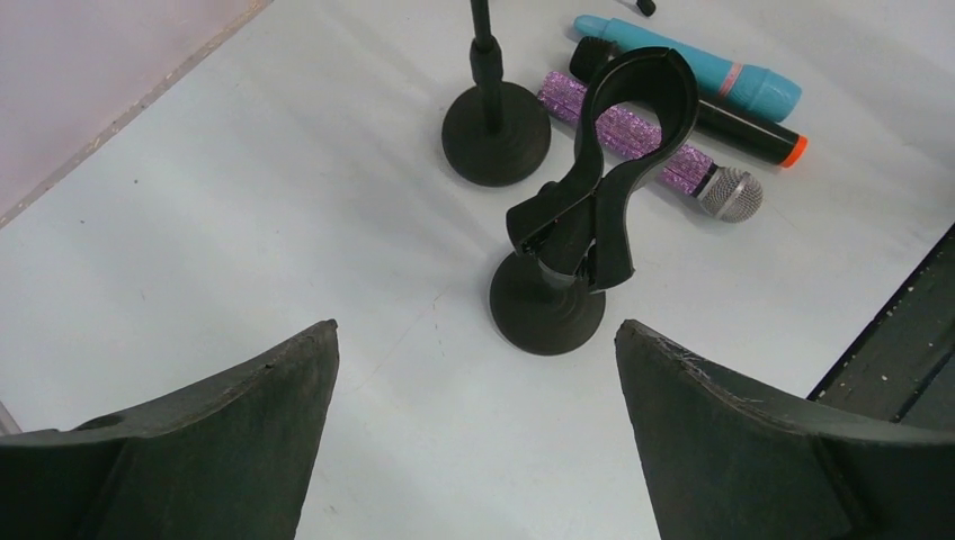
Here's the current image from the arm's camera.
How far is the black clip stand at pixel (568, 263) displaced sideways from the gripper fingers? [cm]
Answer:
right by 3.5 cm
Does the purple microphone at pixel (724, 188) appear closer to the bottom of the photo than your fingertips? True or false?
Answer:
false
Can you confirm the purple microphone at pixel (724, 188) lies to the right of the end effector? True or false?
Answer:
true
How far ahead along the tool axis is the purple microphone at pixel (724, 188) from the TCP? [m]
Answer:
0.259 m
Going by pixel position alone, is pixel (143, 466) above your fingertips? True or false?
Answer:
false
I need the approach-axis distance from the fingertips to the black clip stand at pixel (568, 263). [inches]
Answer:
1.6 in
